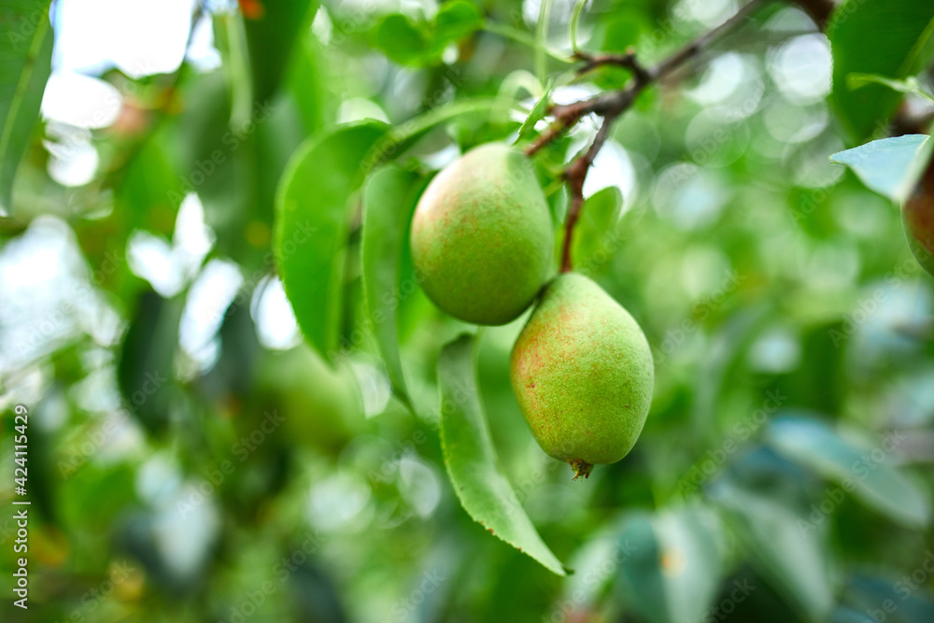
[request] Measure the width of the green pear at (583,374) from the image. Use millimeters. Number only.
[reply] 42
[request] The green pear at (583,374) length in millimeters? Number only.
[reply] 61
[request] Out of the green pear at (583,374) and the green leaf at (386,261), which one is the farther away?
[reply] green leaf
